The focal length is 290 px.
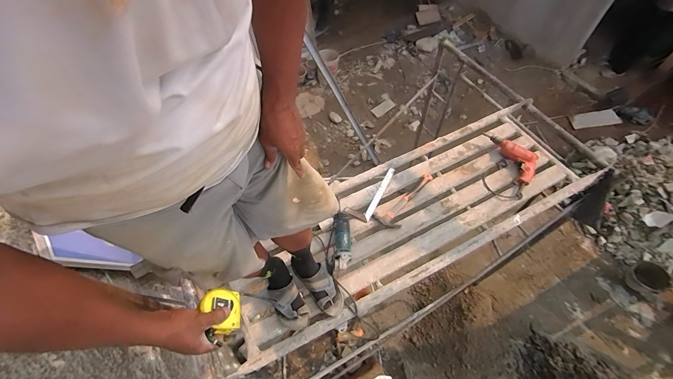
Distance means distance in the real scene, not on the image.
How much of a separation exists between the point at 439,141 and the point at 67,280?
137.6cm

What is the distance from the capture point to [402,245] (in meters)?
1.157

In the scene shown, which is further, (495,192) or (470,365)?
(470,365)

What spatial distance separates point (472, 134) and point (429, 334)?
171.5cm

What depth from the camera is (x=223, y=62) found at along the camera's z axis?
267 millimetres

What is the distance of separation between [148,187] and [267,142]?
0.243 m

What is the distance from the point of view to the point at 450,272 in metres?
2.596

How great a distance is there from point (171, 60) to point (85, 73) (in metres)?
0.057

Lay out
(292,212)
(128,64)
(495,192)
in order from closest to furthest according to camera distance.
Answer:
(128,64)
(292,212)
(495,192)

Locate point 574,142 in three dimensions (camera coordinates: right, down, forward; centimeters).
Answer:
(107.5, -21.0, 131.8)

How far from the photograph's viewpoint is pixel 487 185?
125.6cm

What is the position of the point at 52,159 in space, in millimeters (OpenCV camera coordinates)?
(-170, -18, 175)

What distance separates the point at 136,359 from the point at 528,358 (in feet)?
8.488

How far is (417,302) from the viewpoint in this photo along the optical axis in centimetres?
254.1

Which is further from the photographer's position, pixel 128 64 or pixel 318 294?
pixel 318 294

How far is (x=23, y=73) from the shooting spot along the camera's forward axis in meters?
0.143

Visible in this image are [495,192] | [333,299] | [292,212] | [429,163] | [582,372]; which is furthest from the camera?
[582,372]

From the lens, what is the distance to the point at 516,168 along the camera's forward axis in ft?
4.167

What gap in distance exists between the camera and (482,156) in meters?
1.336

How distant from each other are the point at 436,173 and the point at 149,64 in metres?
1.271

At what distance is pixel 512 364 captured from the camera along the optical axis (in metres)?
2.241

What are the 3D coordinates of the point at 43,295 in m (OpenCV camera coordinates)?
(-0.299, 0.108, 0.298)

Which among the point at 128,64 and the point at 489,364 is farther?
the point at 489,364
